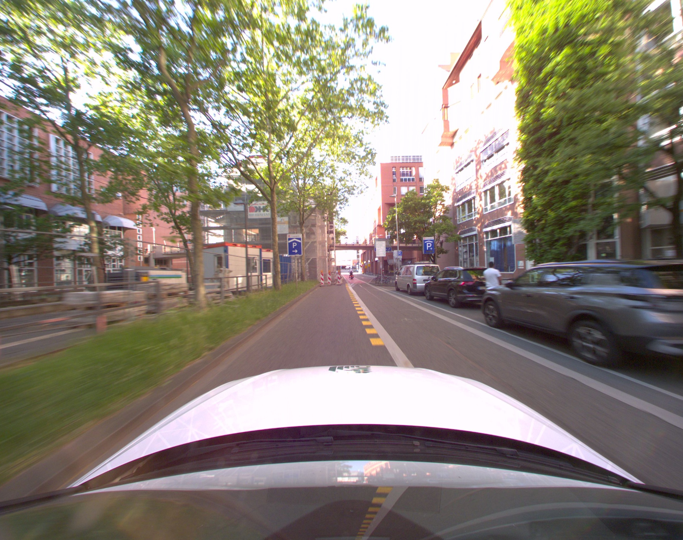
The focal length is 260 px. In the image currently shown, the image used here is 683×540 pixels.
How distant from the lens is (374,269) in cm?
6826

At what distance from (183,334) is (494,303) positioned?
7.12 metres

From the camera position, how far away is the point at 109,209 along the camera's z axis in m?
32.9

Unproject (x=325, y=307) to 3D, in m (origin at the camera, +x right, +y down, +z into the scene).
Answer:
(-0.87, 1.61, 10.62)

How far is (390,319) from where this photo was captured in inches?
309

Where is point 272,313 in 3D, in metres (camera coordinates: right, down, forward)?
(-2.42, 1.47, 8.38)

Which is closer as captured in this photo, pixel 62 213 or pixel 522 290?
pixel 522 290

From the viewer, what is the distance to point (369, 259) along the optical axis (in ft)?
260

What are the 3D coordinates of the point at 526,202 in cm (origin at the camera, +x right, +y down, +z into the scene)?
(1039, -374, 1474)

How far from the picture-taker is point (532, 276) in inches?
218

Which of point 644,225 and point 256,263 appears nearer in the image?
point 644,225

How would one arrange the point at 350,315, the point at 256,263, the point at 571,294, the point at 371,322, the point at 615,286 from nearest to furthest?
1. the point at 615,286
2. the point at 571,294
3. the point at 371,322
4. the point at 350,315
5. the point at 256,263

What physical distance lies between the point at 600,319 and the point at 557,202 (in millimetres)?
11772

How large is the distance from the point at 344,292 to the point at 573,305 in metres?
14.1

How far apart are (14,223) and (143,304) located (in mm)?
25462

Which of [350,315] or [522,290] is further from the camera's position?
[350,315]

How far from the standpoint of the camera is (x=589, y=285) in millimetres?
4212

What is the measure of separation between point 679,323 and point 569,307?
1181 mm

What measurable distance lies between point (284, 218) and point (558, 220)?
86.8 feet

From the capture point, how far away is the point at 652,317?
3.43 metres

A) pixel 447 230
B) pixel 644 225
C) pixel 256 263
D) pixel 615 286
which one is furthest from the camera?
pixel 447 230

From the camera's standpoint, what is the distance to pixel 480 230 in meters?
23.5

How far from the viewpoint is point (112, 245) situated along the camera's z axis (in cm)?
3322
